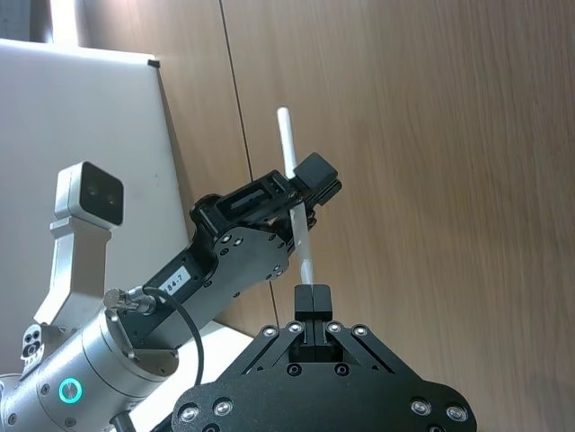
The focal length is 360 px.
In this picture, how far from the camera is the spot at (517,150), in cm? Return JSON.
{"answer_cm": 29.2}
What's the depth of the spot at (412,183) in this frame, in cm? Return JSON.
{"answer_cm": 37.5}
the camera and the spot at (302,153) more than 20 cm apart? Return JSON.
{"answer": true}
